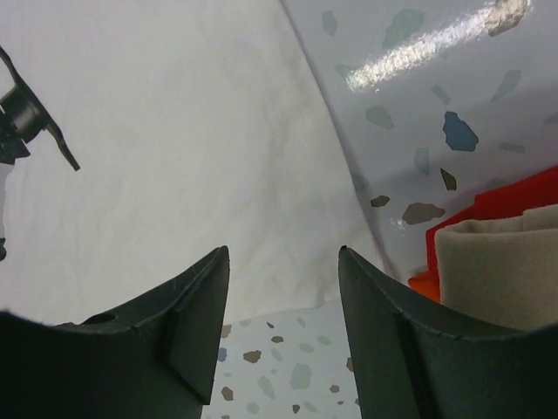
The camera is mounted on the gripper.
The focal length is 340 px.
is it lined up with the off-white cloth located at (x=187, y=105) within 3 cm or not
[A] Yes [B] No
B
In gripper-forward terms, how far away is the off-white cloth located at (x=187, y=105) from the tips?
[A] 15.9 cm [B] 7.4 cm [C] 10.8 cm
C
